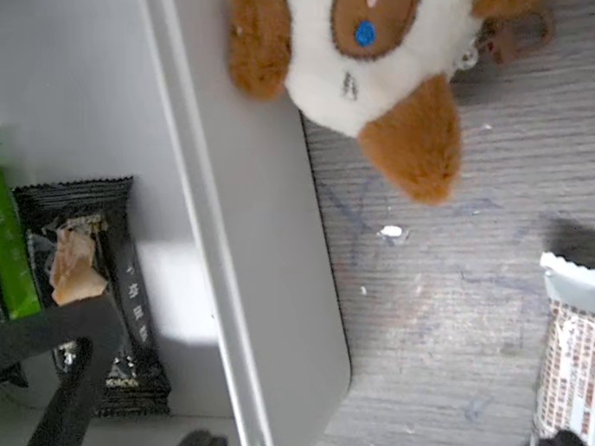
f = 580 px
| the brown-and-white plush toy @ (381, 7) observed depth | 0.135 m |
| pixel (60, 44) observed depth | 0.232 m |
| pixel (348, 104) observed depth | 0.150 m |
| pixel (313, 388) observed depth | 0.191 m |
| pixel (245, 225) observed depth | 0.161 m |
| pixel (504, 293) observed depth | 0.181 m |
